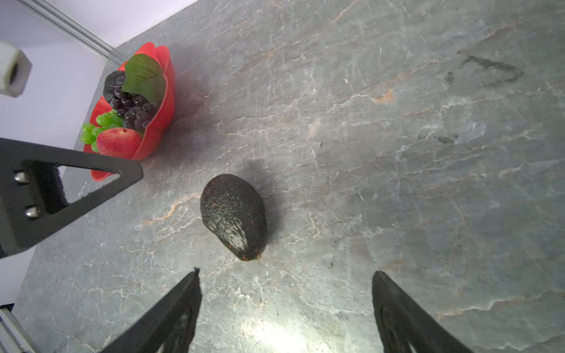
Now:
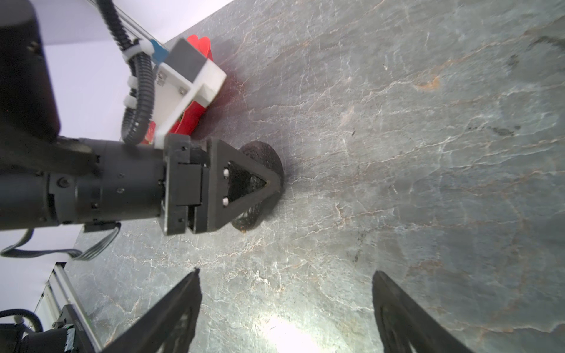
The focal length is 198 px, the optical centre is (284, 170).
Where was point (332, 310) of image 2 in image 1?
[313, 317]
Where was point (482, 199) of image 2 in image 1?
[433, 200]
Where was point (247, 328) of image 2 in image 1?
[232, 347]
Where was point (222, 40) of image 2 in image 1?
[183, 47]
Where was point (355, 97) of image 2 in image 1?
[320, 109]
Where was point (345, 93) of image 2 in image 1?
[310, 105]
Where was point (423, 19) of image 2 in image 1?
[375, 35]
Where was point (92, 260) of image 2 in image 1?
[48, 298]
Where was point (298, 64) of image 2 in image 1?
[264, 75]
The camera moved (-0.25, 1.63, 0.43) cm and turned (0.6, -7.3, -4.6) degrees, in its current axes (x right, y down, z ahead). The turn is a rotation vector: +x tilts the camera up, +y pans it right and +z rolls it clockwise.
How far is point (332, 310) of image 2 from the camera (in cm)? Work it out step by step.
Same point in image 1: (313, 317)
Lens distortion: small, but non-square pixels can throw off triangulation
Depth by eye ≈ 16.8 cm
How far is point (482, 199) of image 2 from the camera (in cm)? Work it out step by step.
Same point in image 1: (433, 200)
Lens distortion: small
Corrected for the turn = (433, 200) rotated by (-0.6, 7.3, 4.6) degrees = (474, 220)
Disparity in y = 220 - 199 = 21 px
Pixels from centre = 220 - 170 = 50 px
Depth = (focal length * move down - pixels from centre * move ahead) / disparity = (198 * 1.63 - 50 * 0.43) / 21 = (322.74 - 21.5) / 21 = 301.24 / 21 = 14.3 cm
